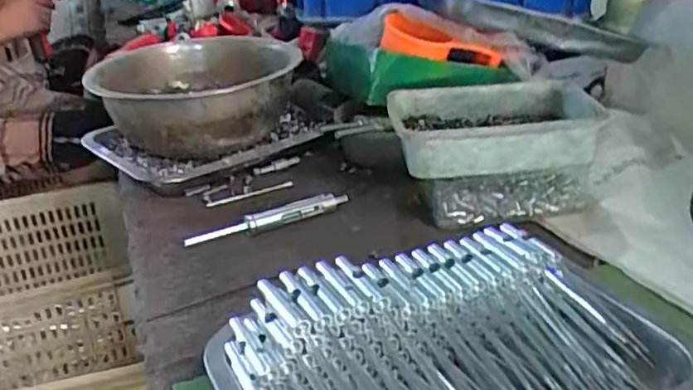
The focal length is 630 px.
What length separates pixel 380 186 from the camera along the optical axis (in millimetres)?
623

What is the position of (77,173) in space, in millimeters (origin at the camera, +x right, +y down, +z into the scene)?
(-501, -41, 1179)

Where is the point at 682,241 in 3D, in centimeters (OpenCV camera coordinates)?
(26.4, 3.6, 49.8)

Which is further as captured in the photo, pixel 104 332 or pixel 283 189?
pixel 104 332

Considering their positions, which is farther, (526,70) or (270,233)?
(526,70)

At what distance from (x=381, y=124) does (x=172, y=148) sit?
21.1 centimetres

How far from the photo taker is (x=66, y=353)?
3.577 feet

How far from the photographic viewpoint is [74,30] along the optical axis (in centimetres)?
113.4

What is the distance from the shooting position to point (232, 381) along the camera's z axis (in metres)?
0.352

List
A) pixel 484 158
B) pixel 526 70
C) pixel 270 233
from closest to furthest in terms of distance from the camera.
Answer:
pixel 484 158 < pixel 270 233 < pixel 526 70

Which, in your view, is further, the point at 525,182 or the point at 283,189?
the point at 283,189

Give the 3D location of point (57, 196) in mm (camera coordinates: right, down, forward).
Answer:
(-529, 2, 1160)

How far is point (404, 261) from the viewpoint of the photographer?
0.408m

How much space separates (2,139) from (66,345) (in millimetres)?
435

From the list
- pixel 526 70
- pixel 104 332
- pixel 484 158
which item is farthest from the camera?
pixel 104 332

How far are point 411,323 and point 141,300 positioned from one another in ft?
0.753

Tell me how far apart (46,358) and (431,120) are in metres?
0.854

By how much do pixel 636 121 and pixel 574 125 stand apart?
19.3 centimetres

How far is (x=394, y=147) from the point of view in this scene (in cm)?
60.4

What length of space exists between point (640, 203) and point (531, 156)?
125 millimetres

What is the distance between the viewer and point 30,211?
46.45 inches

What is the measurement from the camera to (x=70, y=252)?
50.60 inches

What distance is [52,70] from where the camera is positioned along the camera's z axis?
1.163 metres
